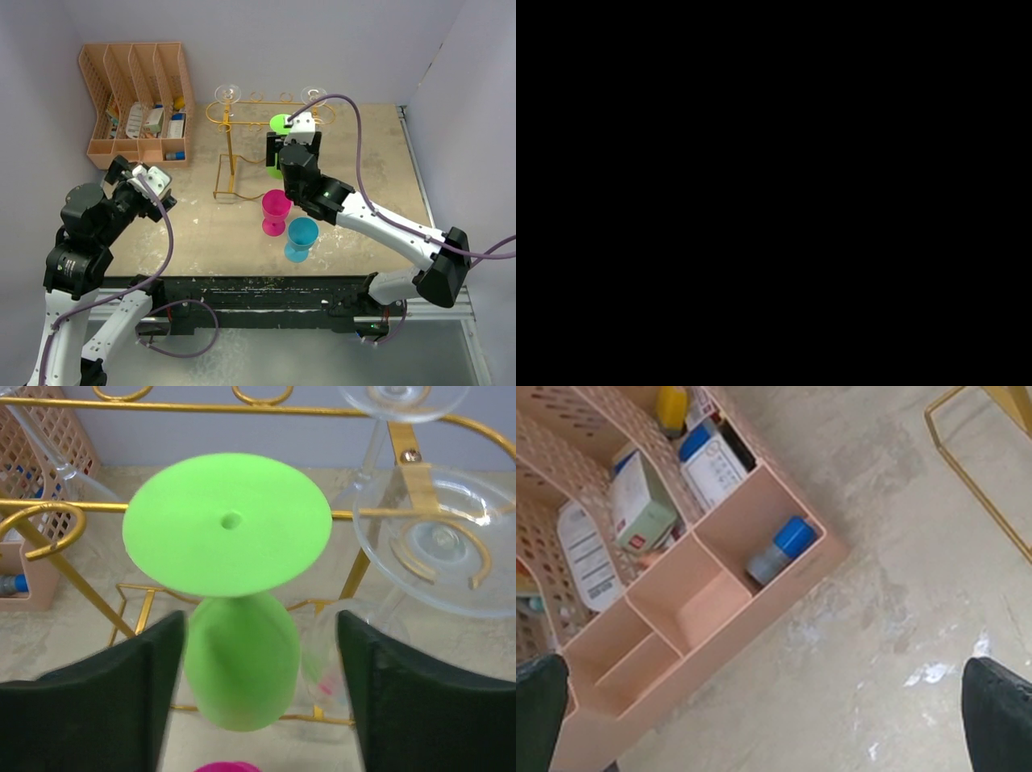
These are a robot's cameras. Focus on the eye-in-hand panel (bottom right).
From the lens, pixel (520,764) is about 12.6 cm away.
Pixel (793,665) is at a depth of 55.8 cm.
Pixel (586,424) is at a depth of 73.1 cm.
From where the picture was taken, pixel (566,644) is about 58.7 cm away.
